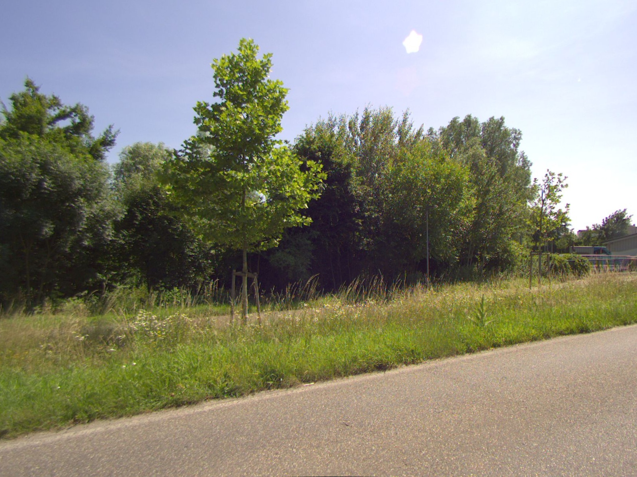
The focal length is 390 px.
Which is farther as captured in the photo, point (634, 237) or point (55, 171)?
point (634, 237)

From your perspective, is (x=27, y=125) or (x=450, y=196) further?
(x=450, y=196)

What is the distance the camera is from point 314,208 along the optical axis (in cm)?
2003

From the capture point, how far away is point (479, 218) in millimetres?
23188

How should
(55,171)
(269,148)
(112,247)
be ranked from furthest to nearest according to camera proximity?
(112,247), (55,171), (269,148)

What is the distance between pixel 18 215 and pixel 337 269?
1526 centimetres

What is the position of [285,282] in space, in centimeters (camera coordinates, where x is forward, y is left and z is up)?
(2224, 184, -240)

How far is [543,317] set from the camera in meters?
7.05

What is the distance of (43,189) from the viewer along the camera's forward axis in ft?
50.0

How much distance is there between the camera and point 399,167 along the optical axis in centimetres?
2030

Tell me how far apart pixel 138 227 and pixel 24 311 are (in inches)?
230

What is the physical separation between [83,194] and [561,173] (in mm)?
19068

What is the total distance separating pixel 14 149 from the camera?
16114 mm

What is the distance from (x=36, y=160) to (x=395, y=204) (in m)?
16.3

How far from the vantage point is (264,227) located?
35.4ft

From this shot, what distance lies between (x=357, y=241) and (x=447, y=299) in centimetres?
1079

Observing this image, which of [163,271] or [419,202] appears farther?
[419,202]

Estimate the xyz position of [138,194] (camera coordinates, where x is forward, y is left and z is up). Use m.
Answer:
(19.04, 8.52, 2.01)

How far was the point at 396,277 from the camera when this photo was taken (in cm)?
2068

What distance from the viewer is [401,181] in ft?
65.2

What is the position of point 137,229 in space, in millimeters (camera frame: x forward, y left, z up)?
(19543, 8772, 410)

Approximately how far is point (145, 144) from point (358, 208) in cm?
2073

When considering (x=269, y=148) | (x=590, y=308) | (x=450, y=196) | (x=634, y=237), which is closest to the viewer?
(x=590, y=308)
